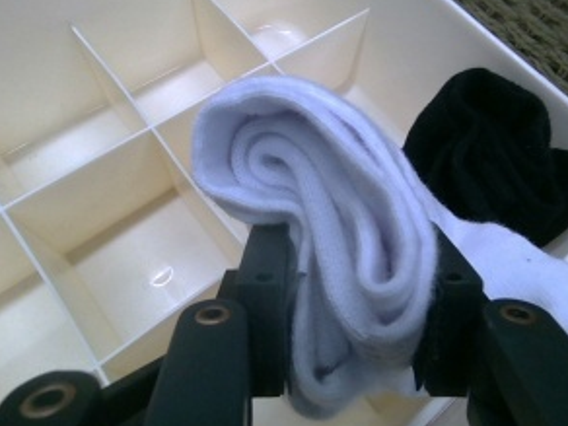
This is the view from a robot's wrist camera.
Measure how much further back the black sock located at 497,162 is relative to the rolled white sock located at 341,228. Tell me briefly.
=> by 6.0 centimetres
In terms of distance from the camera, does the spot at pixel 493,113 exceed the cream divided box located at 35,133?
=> no
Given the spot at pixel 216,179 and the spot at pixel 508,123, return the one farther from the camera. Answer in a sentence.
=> The spot at pixel 508,123 is the farther one.
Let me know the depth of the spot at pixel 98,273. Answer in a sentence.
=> The spot at pixel 98,273 sits about 18.4 centimetres away.
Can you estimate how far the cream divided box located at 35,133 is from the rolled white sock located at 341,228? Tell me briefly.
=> Approximately 18.1 centimetres.
